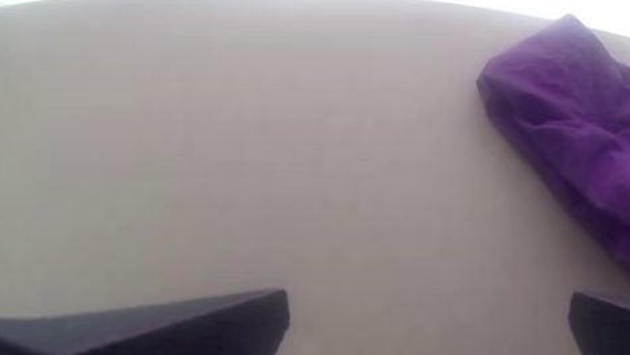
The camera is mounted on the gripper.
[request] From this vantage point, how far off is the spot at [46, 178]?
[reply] The spot at [46, 178] lies at roughly 19.3 in from the camera.
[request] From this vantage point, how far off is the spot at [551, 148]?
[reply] The spot at [551, 148] lies at roughly 14.4 in from the camera.
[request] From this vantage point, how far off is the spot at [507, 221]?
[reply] The spot at [507, 221] lies at roughly 15.0 in from the camera.
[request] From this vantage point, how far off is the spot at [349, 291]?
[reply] The spot at [349, 291] lies at roughly 14.8 in from the camera.
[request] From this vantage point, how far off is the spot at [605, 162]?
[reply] The spot at [605, 162] lies at roughly 13.0 in from the camera.
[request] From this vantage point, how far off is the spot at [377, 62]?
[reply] The spot at [377, 62] lies at roughly 19.4 in from the camera.
